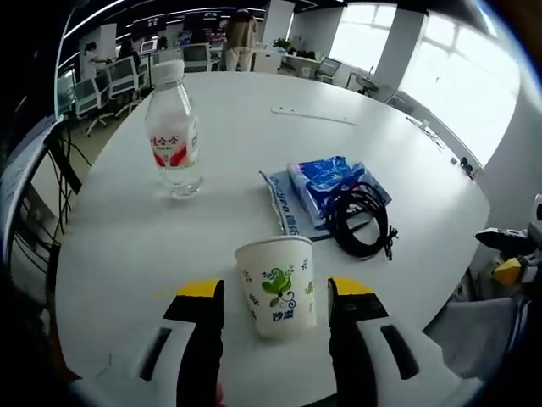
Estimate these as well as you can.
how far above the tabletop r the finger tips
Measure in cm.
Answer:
The drop is 6.6 centimeters.
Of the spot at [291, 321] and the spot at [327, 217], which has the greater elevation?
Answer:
The spot at [291, 321] is higher.
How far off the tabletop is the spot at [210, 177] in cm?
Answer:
It's 0.0 centimeters up.
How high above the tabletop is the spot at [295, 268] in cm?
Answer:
Its height is 5.9 centimeters.
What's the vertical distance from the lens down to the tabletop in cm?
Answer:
It's 19.3 centimeters up.
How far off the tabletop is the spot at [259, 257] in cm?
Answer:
It's 5.6 centimeters up.
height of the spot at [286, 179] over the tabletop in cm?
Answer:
It's 1.5 centimeters up.
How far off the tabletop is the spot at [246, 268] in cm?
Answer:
Its height is 4.6 centimeters.
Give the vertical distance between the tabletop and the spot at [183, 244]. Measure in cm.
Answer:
It's 0.0 centimeters up.
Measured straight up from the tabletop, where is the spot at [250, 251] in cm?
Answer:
Its height is 5.4 centimeters.
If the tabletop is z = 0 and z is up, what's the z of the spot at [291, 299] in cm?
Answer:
It's 5.5 centimeters up.
